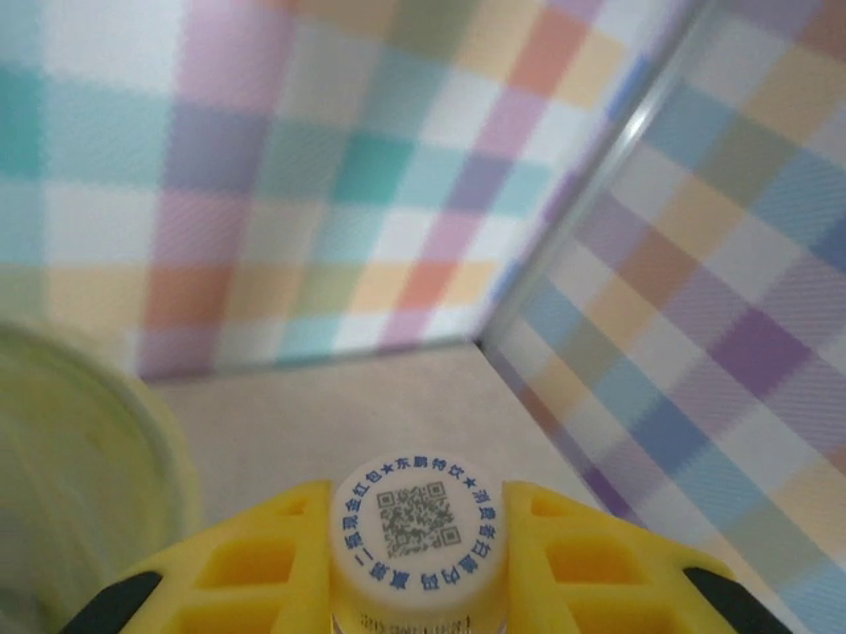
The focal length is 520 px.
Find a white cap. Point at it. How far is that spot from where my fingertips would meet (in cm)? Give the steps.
Where the fingertips would meet: pixel (419, 514), depth: about 9.3 cm
White cap: pixel (418, 542), depth: about 7.0 cm
Forward = object depth - fingertip depth = 7.0 - 9.3 = -2.3 cm
Right of the fingertips: about 0.0 cm
Down from the fingertips: about -0.5 cm
Straight-line distance = sqrt(forward^2 + right^2 + down^2) = sqrt((-2.3)^2 + 0.0^2 + (-0.5)^2) = 2.4 cm
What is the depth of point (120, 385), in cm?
27.5
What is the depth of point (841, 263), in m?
0.592
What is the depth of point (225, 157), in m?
0.485
